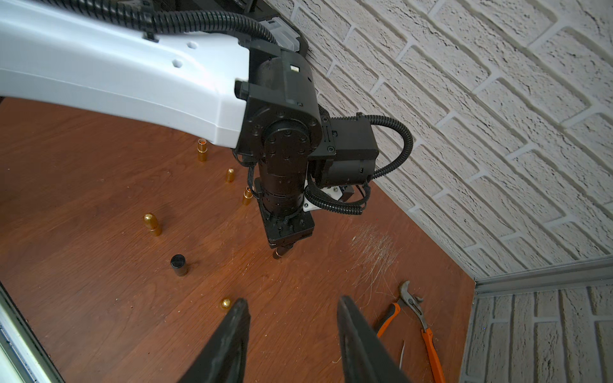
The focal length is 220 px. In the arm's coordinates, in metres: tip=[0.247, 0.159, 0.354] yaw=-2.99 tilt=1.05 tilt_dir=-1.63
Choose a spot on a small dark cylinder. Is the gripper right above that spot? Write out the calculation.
Small dark cylinder: at (177, 261)
Where the gripper would land: (227, 323)
Gap right in the picture ≈ -0.091 m
Gap up in the picture ≈ 0.073 m
Picture right, in the arm's axes = (cos(yaw), sin(yaw)) = (cos(-2.99), sin(-2.99)) = (-0.989, -0.151)
Picture up, in the arm's axes = (-sin(yaw), cos(yaw)) = (0.151, -0.989)
Move = gap right * picture right + gap up * picture up = -0.091 * (-0.989, -0.151) + 0.073 * (0.151, -0.989) = (0.101, -0.058) m
Target = tip + move = (0.247, 0.159) + (0.101, -0.058) = (0.348, 0.101) m
Length of the move = sqrt(0.101^2 + (-0.058)^2) = 0.116 m
Lined up (within 0.02 m)? 0.116 >= 0.02, so no
